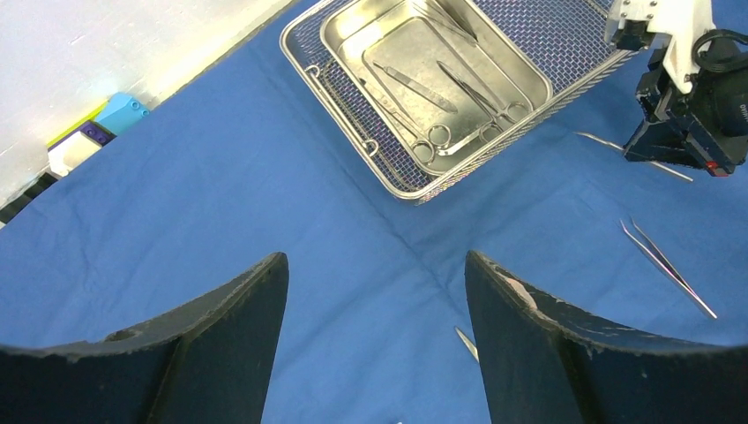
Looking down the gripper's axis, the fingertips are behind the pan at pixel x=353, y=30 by thirty-eight centimetres.
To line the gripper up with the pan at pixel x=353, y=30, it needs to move three centimetres to the left.
